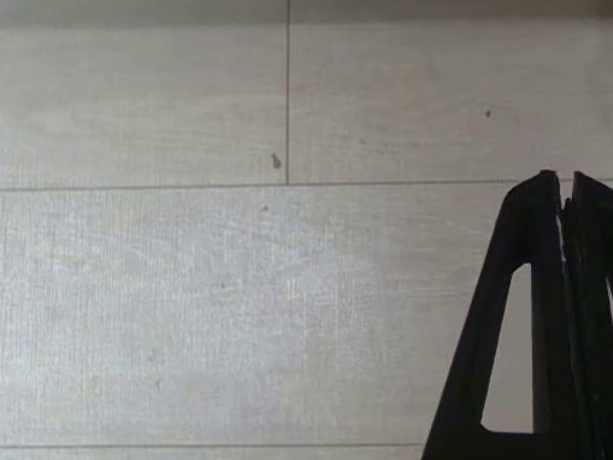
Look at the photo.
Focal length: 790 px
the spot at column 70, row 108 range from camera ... 667 mm
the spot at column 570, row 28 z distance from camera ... 570 mm
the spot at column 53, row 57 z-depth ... 672 mm
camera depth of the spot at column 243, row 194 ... 629 mm
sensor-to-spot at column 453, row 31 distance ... 594 mm
